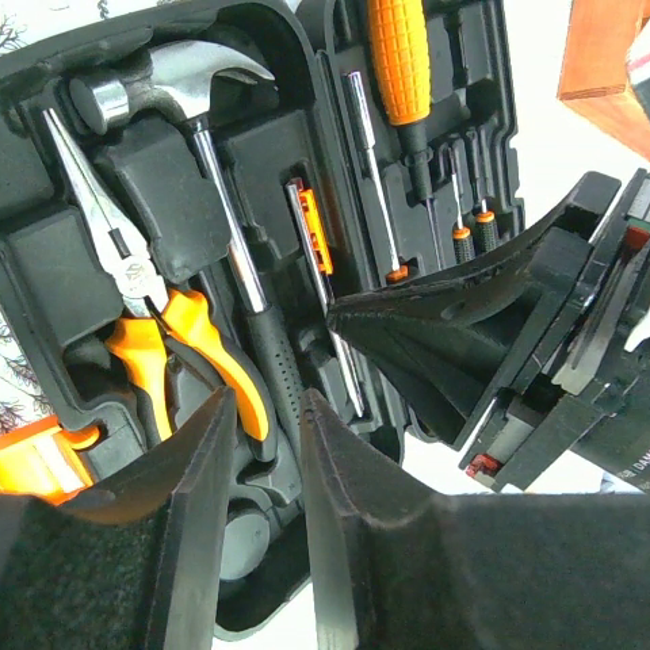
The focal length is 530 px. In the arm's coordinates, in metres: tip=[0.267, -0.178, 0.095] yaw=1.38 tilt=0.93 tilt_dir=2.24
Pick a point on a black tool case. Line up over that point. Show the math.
Black tool case: pixel (285, 129)
Spot straight below the gripper: (168, 359)
Offset right in the picture ~ 0.053 m
Offset up in the picture ~ 0.083 m
Picture right, in the arm's axes = (cos(yaw), sin(yaw)) = (cos(1.38), sin(1.38)) = (0.190, 0.982)
Picture up, in the arm's axes = (-sin(yaw), cos(yaw)) = (-0.982, 0.190)
Move = offset right * picture right + offset up * picture up = 0.053 * (0.190, 0.982) + 0.083 * (-0.982, 0.190) = (-0.071, 0.068) m
New position = tip + move = (0.267, -0.178) + (-0.071, 0.068) = (0.196, -0.110) m
Length of the move = sqrt((-0.071)**2 + 0.068**2) = 0.098 m
Lined up to begin with (within 0.02 m)? 0.098 >= 0.02, so no
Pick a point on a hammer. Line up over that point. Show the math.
Hammer: pixel (171, 77)
Spot straight below the gripper: (168, 359)
Offset right in the picture ~ 0.005 m
Offset up in the picture ~ 0.094 m
Picture right, in the arm's axes = (cos(yaw), sin(yaw)) = (cos(1.38), sin(1.38)) = (0.190, 0.982)
Picture up, in the arm's axes = (-sin(yaw), cos(yaw)) = (-0.982, 0.190)
Move = offset right * picture right + offset up * picture up = 0.005 * (0.190, 0.982) + 0.094 * (-0.982, 0.190) = (-0.091, 0.023) m
New position = tip + move = (0.267, -0.178) + (-0.091, 0.023) = (0.176, -0.155) m
Length of the move = sqrt((-0.091)**2 + 0.023**2) = 0.094 m
Lined up to begin with (within 0.02 m)? 0.094 >= 0.02, so no
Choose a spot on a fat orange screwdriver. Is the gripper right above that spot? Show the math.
Fat orange screwdriver: pixel (397, 20)
Spot straight below the gripper: (168, 359)
Offset right in the picture ~ 0.115 m
Offset up in the picture ~ 0.133 m
Picture right, in the arm's axes = (cos(yaw), sin(yaw)) = (cos(1.38), sin(1.38)) = (0.190, 0.982)
Picture up, in the arm's axes = (-sin(yaw), cos(yaw)) = (-0.982, 0.190)
Move = offset right * picture right + offset up * picture up = 0.115 * (0.190, 0.982) + 0.133 * (-0.982, 0.190) = (-0.109, 0.138) m
New position = tip + move = (0.267, -0.178) + (-0.109, 0.138) = (0.158, -0.040) m
Length of the move = sqrt((-0.109)**2 + 0.138**2) = 0.176 m
Lined up (within 0.02 m)? 0.176 >= 0.02, so no
